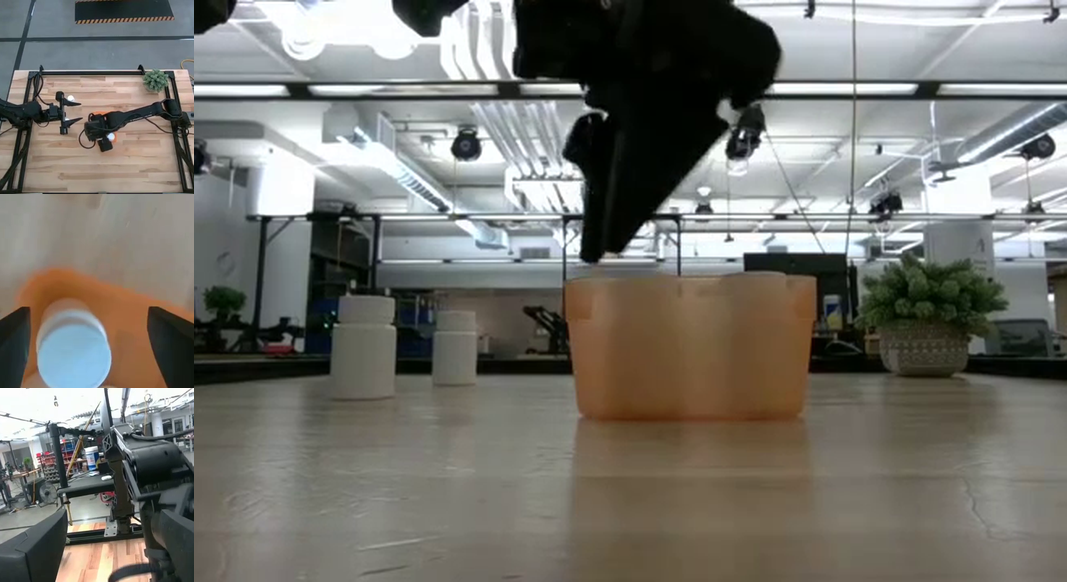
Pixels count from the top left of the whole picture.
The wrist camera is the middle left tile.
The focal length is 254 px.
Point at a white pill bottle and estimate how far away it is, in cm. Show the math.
Pixel: (73, 356)
Opposite edges: (37, 359), (109, 344)
Apparent span = √((109 − 37)² + (359 − 344)²) = 74 px
Actual span ≈ 3.4 cm
Depth = focal length × actual span / apparent span = 254 × 3.4 / 74 = 11.7 cm
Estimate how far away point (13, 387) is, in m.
0.083
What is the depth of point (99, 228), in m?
0.188
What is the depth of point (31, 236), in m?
0.185
